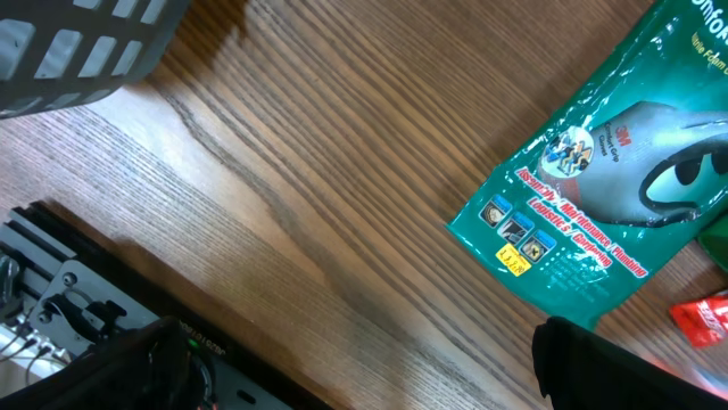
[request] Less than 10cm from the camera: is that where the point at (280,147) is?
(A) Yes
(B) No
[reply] (B) No
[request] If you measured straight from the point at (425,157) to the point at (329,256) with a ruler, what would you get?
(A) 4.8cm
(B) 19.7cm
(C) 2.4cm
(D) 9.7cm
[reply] (D) 9.7cm
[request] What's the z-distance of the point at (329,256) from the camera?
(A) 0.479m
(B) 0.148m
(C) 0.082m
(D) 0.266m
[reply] (D) 0.266m
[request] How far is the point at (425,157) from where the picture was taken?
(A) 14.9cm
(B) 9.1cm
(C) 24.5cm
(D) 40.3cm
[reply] (C) 24.5cm
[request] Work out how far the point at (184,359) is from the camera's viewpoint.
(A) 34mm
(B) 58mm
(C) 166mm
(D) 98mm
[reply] (D) 98mm
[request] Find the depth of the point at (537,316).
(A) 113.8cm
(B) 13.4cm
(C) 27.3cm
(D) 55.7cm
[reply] (C) 27.3cm
